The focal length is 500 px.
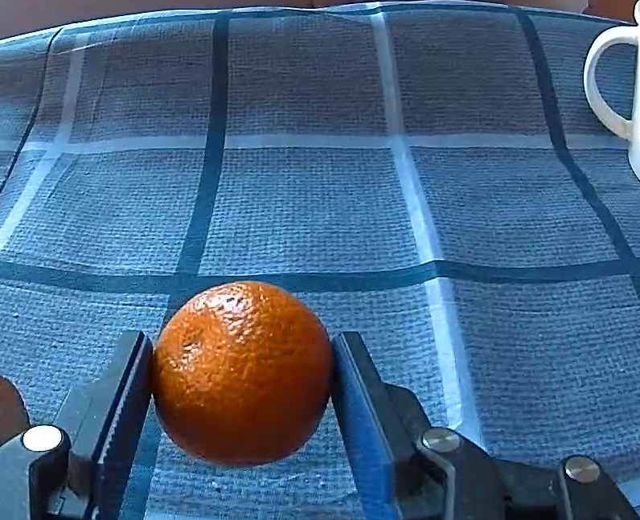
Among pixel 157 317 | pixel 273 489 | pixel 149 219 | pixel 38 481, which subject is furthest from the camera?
pixel 149 219

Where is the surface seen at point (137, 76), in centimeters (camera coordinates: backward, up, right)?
(-28.9, 11.9, -11.7)

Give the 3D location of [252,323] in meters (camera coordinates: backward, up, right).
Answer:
(-0.108, -0.014, -0.015)

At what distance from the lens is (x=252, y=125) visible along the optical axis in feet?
0.92

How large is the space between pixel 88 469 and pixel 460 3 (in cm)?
33.7

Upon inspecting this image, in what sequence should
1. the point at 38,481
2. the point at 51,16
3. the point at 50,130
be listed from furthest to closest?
the point at 51,16 → the point at 50,130 → the point at 38,481

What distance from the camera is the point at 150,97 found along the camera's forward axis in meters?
0.28

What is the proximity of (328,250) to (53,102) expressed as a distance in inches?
8.73

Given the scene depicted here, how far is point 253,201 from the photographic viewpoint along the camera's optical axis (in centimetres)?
24.2

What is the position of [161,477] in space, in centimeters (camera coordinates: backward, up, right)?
(-14.2, -7.1, -4.8)

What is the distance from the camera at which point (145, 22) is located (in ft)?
0.98

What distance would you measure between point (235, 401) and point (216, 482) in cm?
6.0

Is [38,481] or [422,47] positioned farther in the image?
[422,47]

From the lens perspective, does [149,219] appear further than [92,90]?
No

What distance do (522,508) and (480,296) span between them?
125 mm

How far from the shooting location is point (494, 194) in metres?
0.24

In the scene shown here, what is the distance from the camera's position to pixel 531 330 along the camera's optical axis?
181 millimetres

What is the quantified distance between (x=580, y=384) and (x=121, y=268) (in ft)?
0.65

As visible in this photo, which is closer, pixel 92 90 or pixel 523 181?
pixel 523 181

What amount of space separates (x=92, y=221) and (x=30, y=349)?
0.08 metres

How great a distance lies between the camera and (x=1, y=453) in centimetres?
6.6

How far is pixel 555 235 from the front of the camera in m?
0.22

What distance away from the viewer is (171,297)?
0.653 feet
